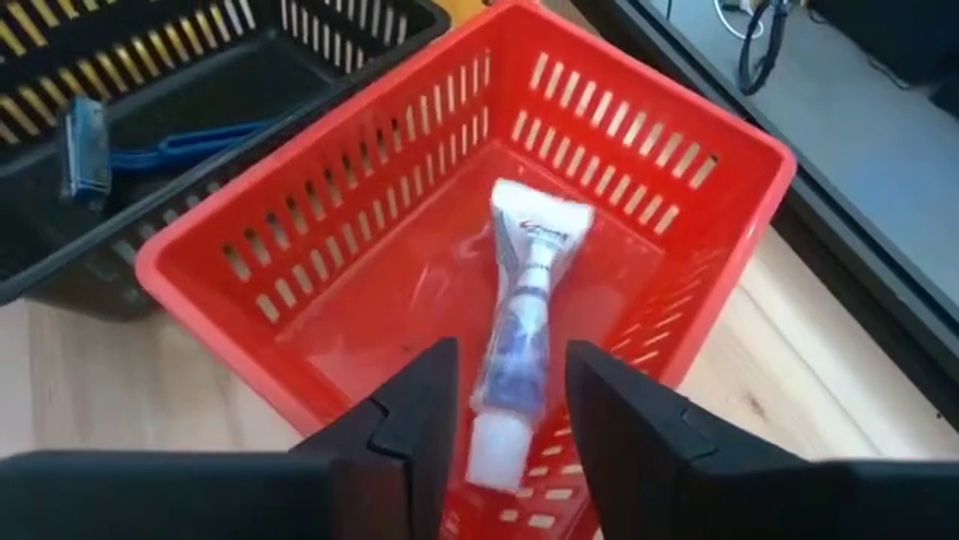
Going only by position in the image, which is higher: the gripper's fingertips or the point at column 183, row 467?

the gripper's fingertips

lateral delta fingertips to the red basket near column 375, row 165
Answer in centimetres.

left by 4.3 centimetres

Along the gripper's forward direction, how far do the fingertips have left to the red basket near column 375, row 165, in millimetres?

61 millimetres

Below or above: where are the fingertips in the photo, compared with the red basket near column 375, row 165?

below

